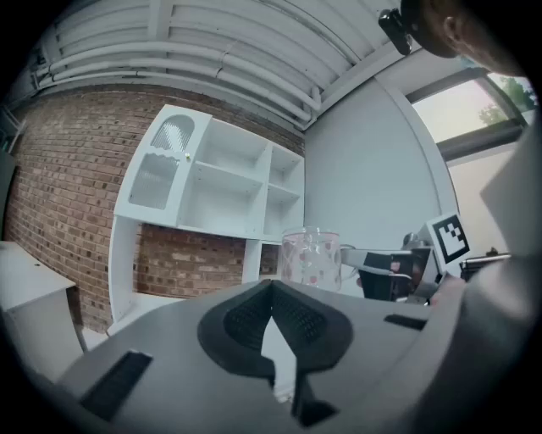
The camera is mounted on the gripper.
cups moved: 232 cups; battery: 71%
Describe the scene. A wide-angle view looks past a dark gripper towards a clear cup with a pink pattern. Behind it are a white shelving unit, a brick wall and a pale ceiling with pipes. Part of a person and a black-and-white square marker are visible on the right, near a window.
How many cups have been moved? 232 cups have been moved.
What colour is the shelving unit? White
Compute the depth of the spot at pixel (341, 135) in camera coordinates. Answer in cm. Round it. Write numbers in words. one hundred six centimetres
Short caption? Gripper near a patterned clear cup
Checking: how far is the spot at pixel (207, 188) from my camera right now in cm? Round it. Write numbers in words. seventy-nine centimetres
